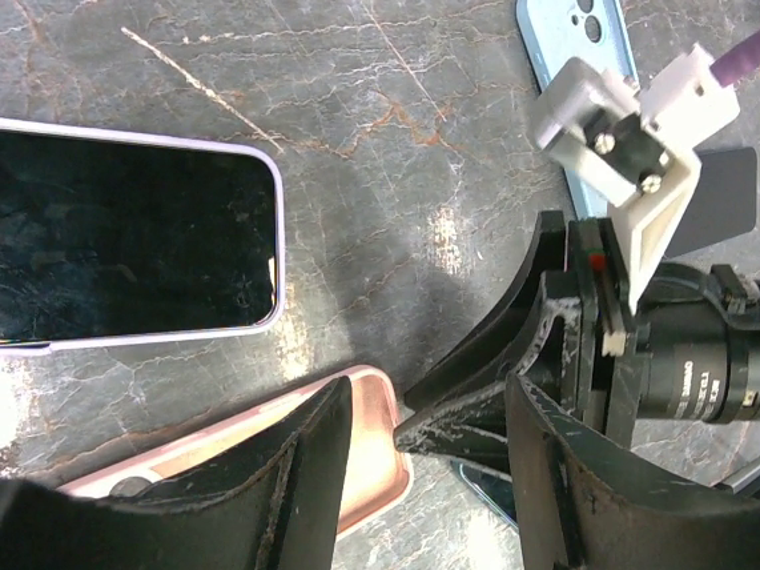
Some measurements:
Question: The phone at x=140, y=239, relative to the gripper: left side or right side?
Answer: left

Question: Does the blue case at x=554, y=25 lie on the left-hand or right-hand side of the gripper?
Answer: right

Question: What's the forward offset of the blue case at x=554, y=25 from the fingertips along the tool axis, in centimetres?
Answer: 24.1 cm

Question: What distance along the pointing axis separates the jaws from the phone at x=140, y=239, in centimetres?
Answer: 6.3 cm

